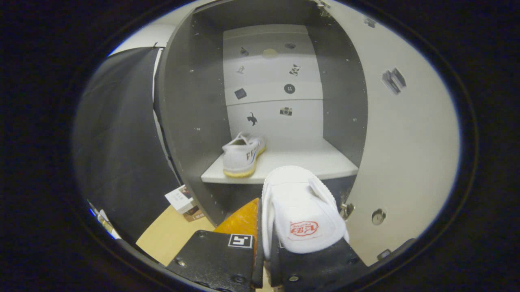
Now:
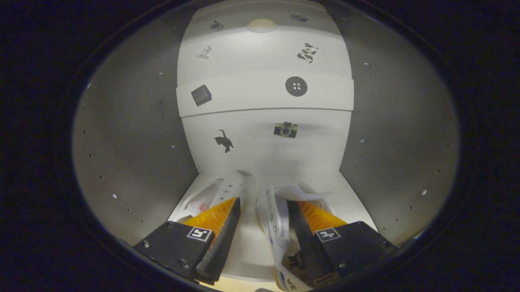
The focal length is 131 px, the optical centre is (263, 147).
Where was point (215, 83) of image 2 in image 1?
[248, 88]
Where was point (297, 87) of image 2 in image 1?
[290, 89]
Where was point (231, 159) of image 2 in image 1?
[256, 129]
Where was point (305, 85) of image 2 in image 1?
[294, 88]
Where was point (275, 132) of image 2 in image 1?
[280, 113]
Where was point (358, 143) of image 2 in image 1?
[327, 116]
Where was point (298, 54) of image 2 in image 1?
[289, 71]
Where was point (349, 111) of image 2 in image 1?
[321, 99]
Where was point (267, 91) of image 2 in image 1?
[275, 92]
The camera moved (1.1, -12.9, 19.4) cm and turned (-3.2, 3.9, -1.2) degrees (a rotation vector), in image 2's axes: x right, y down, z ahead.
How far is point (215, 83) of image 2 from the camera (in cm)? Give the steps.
Match in image 1: (248, 88)
Lens distortion: too large to triangulate
Estimated depth ≈ 19.4 cm
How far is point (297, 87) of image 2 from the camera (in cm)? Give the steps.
Match in image 1: (290, 89)
Lens distortion: too large to triangulate
Estimated depth ≈ 19.4 cm
